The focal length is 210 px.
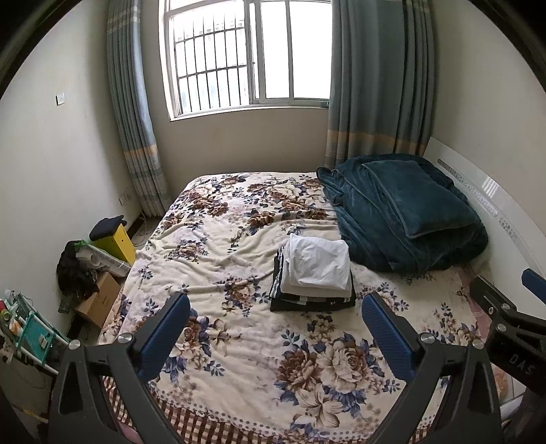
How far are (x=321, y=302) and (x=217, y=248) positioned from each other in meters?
0.590

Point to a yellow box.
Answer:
(116, 244)

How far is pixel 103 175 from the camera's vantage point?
148.8 cm

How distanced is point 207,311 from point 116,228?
4.242 feet

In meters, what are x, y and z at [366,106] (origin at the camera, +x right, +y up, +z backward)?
(0.732, 1.013, -1.336)

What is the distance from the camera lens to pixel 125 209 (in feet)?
6.179

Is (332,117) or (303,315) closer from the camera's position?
(303,315)

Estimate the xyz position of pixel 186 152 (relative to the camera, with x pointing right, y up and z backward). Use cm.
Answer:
(-89.2, 80.6, -186.2)

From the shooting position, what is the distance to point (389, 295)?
0.803 meters

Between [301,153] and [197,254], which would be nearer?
[197,254]

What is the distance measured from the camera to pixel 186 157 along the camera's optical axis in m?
1.900

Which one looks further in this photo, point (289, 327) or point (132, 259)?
point (132, 259)

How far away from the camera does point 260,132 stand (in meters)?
1.696

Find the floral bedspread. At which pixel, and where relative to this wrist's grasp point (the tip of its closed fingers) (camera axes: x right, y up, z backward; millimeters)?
(222, 246), offset (-274, -35, -935)

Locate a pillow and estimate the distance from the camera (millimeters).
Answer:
(406,211), 851 millimeters

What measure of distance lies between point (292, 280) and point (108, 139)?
2195 mm

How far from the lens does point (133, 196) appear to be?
2009 mm

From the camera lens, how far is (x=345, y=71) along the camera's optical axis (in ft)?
3.828

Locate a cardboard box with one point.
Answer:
(99,301)

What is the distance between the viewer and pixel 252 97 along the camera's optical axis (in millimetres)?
1630

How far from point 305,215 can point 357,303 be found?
0.602m
